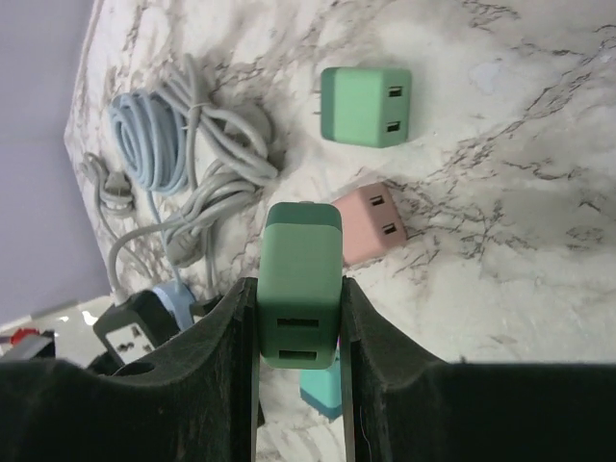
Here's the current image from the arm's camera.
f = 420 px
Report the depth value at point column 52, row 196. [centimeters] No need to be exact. 91 cm
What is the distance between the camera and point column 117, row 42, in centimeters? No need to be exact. 53 cm
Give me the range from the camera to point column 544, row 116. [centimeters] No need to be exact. 18 cm
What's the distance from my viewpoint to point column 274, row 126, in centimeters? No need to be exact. 32 cm
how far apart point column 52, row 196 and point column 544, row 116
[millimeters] 984 mm
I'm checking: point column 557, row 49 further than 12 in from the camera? no
